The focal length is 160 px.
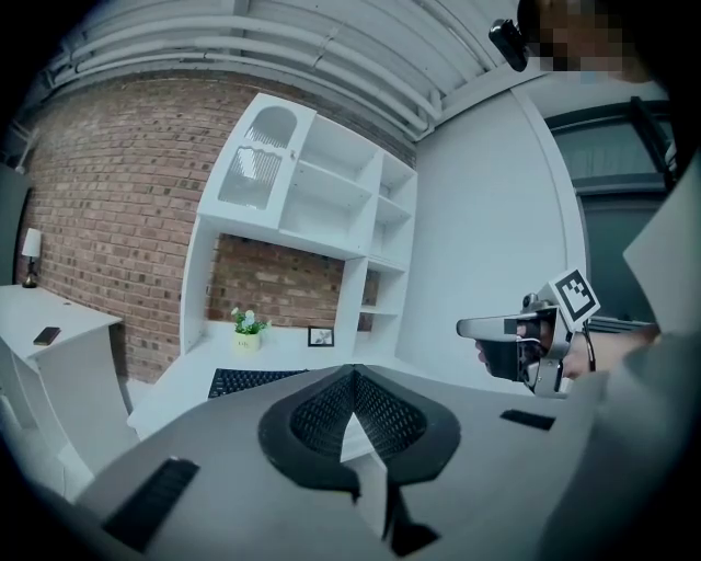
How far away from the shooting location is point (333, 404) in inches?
3.18

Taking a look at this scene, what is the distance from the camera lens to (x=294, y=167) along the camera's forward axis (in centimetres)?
56.8

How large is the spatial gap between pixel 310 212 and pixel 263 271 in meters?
0.415

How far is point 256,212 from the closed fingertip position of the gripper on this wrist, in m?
0.612

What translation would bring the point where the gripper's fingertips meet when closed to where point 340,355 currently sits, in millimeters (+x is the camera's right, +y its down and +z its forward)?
(-57, 323, 682)

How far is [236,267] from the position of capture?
0.759 m

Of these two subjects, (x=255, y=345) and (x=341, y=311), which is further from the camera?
(x=341, y=311)

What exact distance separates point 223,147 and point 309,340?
0.960m

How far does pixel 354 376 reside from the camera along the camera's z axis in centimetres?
9.9

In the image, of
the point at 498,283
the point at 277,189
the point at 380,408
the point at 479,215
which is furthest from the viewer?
the point at 479,215

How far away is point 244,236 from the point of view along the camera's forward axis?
0.702 meters

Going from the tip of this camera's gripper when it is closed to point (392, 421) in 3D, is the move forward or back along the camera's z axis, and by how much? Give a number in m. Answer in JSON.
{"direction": "back", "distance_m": 0.044}

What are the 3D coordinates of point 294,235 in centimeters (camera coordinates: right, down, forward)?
(-21.5, -17.9, 60.5)

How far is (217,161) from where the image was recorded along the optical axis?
0.429 m

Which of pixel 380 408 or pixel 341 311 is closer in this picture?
pixel 380 408

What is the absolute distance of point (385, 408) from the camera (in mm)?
72

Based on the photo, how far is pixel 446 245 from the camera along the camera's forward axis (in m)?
1.073

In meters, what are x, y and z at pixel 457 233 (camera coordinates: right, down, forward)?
(0.745, -0.329, 1.005)

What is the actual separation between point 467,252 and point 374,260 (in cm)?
67.3

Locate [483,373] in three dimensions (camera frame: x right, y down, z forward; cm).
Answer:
(76.7, 52.8, 72.1)

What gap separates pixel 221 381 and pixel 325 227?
844mm

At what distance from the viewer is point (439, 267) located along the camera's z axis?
3.607 feet

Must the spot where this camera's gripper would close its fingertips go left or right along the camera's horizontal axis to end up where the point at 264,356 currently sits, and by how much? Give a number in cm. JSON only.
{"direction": "left", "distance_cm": 36.8}

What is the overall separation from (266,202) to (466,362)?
1.316m

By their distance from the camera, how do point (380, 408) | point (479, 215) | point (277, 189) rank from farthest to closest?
1. point (479, 215)
2. point (277, 189)
3. point (380, 408)

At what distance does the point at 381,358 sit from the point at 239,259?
36.05 inches
